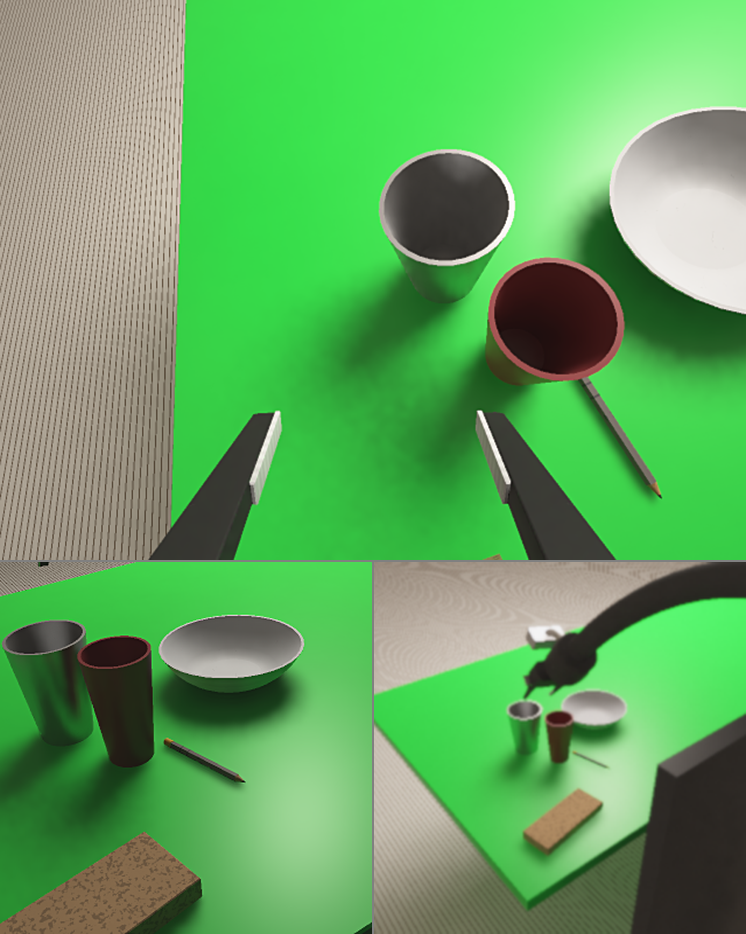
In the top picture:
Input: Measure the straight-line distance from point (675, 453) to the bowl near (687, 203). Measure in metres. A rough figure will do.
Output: Close to 0.20 m.
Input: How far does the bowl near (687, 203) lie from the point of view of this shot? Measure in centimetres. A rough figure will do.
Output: The depth is 33 cm.
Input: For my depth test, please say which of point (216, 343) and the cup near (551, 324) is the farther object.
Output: Looks like point (216, 343).
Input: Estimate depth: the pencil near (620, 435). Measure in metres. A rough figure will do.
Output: Somewhere near 0.28 m.
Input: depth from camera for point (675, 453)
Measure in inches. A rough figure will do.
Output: Roughly 11 in.
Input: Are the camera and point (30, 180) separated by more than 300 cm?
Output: No.
